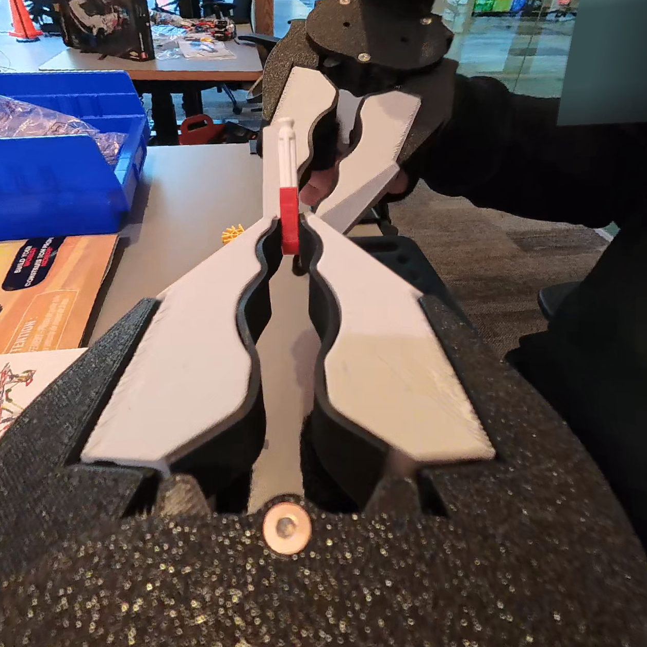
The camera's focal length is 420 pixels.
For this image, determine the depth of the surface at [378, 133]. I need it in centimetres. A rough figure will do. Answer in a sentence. The camera is 18 centimeters from the surface at [378, 133].
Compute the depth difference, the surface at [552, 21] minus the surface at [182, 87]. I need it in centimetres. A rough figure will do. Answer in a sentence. Depth difference is 218 centimeters.
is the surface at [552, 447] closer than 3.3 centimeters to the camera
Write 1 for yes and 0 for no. 0
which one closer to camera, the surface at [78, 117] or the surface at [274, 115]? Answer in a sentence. The surface at [274, 115] is nearer the lens.
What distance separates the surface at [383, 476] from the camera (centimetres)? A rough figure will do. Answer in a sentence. The depth is 7 centimeters.
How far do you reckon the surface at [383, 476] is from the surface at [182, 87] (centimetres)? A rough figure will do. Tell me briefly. About 167 centimeters, straight-line.
